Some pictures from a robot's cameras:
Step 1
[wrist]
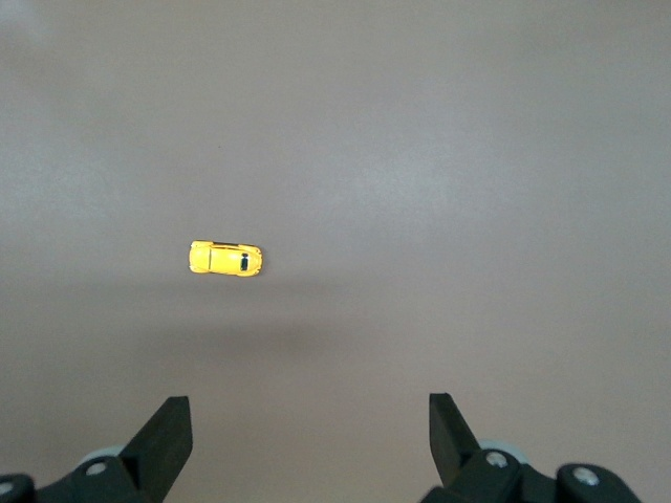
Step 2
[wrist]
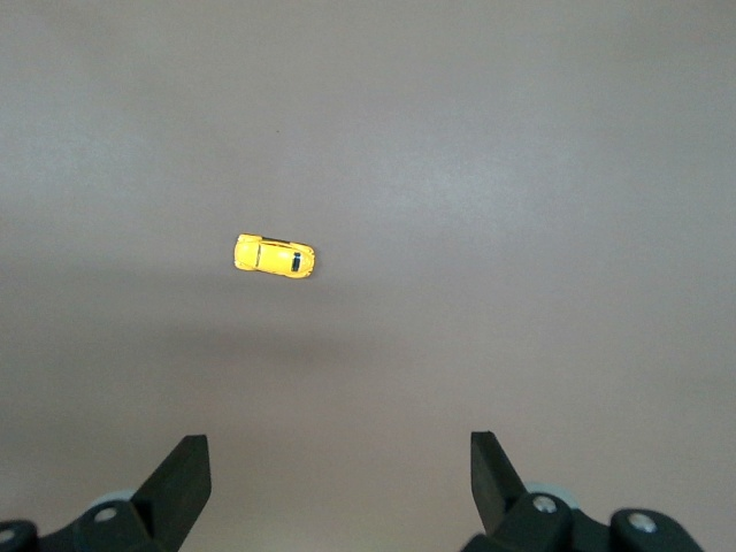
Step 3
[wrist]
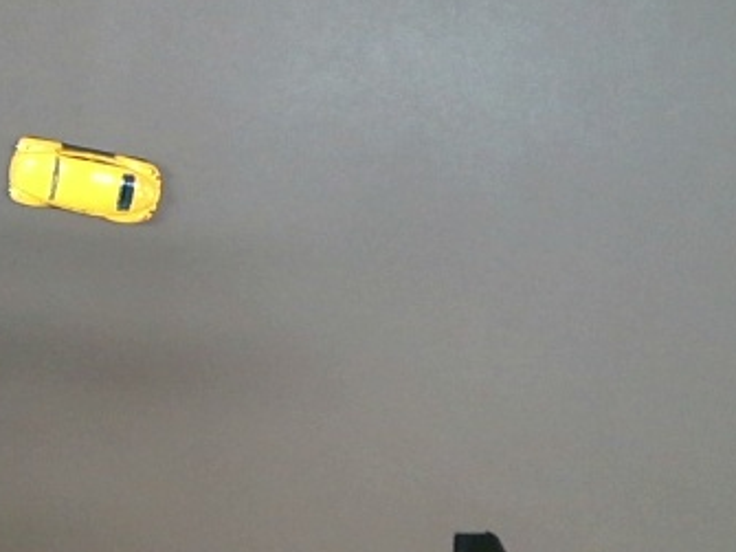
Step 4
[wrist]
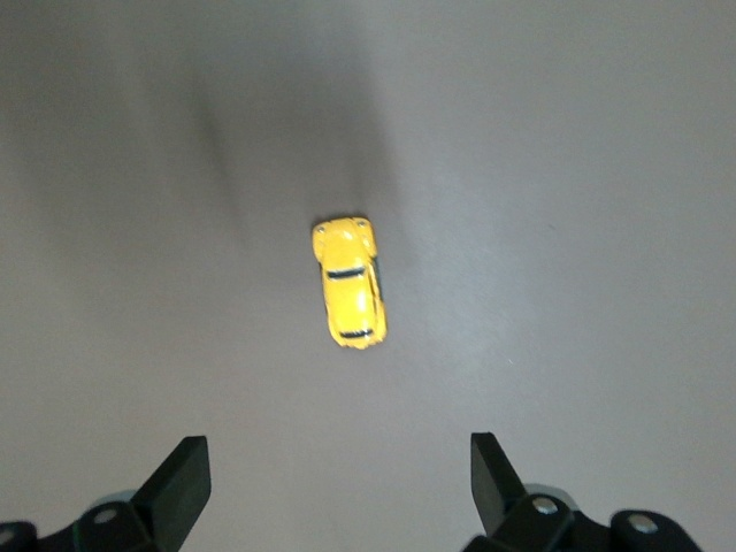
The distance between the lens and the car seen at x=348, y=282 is 32.1 centimetres.
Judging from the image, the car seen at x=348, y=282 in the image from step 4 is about 10.3 centimetres long.
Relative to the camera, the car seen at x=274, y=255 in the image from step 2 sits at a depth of 57.1 centimetres.
